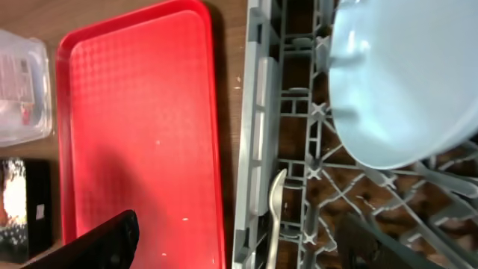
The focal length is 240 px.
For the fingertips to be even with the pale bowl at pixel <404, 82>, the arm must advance ten centimetres.
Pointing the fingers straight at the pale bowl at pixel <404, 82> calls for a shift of twelve centimetres to the right and three centimetres up.
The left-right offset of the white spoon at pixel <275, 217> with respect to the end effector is four centimetres to the right.
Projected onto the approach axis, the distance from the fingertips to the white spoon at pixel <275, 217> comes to thirteen centimetres.
